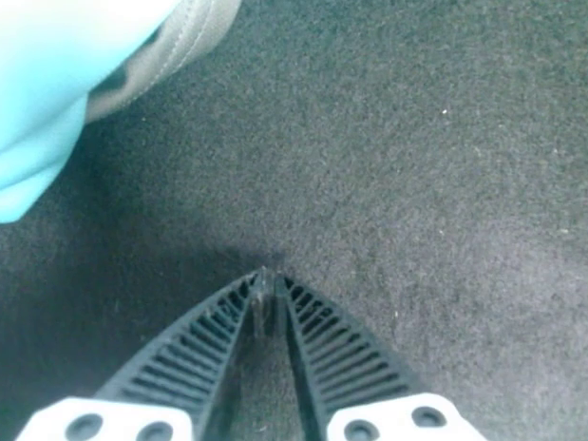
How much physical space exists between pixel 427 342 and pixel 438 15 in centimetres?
11.5

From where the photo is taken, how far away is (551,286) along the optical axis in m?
0.14

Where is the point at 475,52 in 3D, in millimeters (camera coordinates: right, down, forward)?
(64, -59, 153)

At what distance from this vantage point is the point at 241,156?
156mm

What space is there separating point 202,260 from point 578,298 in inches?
4.88

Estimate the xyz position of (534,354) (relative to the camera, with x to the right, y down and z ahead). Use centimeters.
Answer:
(7.6, 4.2, 13.9)

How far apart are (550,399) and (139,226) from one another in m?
0.15

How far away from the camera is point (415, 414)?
7.9 cm

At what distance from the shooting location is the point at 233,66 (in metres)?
0.16

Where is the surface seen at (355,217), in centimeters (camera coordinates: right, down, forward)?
(2.1, -0.1, 14.9)

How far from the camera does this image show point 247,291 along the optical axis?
12.2cm

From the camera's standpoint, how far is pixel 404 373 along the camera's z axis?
0.09m

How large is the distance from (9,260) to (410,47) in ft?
0.54

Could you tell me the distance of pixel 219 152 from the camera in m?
0.16

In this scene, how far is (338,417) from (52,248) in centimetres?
12.7

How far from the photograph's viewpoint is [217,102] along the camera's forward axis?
159mm

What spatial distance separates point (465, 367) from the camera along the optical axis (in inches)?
5.53

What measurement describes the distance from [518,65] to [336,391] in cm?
12.9
